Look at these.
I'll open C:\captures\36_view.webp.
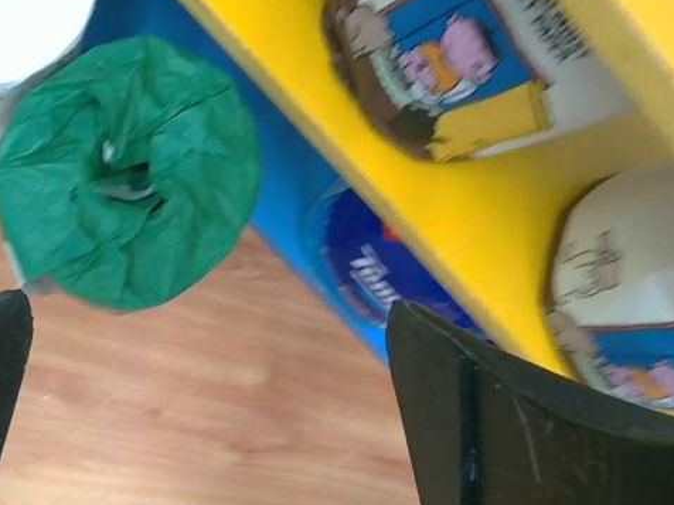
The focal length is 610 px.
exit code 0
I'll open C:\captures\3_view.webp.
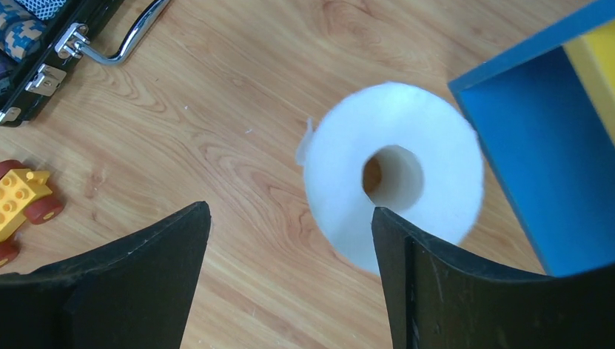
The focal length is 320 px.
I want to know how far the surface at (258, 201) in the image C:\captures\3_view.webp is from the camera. About 0.305 m
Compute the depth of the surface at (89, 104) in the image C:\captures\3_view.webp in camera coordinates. About 0.301 m
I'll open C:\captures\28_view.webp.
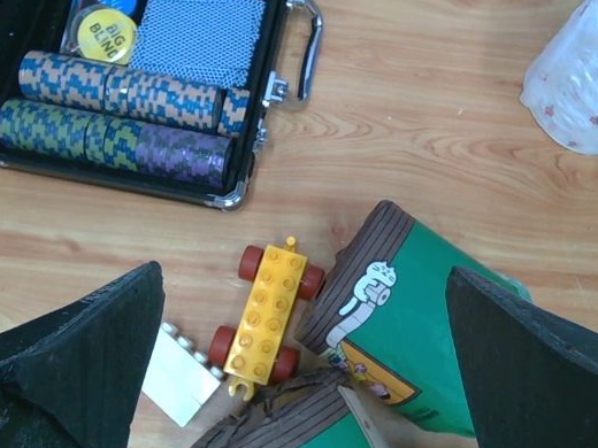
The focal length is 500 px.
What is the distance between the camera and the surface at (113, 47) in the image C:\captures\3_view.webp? About 0.297 m
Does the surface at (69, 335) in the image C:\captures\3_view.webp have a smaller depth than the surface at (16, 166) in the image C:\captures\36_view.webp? Yes
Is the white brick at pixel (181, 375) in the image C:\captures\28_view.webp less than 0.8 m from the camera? Yes
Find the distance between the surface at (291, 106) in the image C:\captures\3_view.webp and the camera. About 0.301 m
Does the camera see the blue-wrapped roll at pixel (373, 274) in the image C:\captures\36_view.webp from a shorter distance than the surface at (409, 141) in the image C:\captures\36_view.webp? No
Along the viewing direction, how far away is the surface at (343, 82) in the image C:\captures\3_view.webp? About 0.300 m
